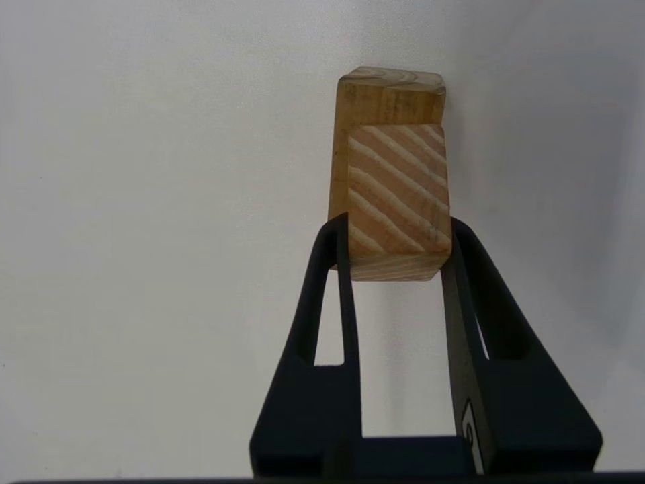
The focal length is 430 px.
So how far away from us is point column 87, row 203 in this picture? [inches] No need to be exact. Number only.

9

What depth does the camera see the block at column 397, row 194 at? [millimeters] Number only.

103

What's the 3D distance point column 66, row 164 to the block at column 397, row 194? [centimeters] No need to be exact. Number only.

17

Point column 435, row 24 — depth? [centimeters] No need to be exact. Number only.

14

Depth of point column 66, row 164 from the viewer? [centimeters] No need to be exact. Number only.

21

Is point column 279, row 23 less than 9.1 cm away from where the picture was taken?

No

